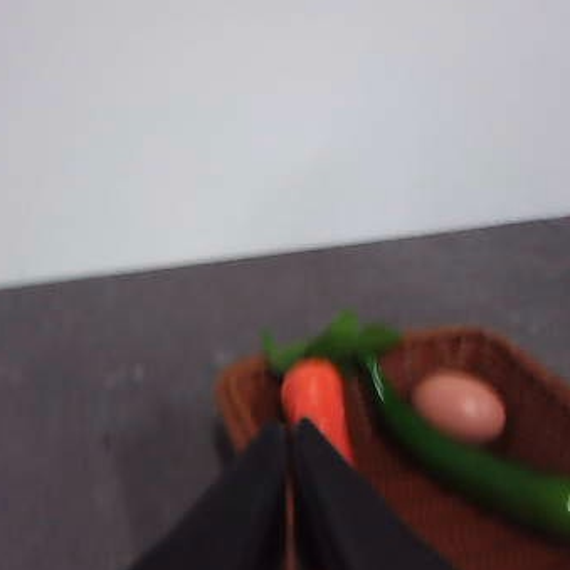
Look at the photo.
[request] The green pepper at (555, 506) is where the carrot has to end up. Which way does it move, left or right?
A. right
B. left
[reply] A.
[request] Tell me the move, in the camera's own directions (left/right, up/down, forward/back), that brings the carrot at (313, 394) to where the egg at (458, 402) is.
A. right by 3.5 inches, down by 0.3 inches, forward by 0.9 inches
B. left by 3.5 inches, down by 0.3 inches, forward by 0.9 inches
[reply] A.
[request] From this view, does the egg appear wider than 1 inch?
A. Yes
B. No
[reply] A.
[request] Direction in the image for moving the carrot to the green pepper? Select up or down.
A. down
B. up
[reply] A.
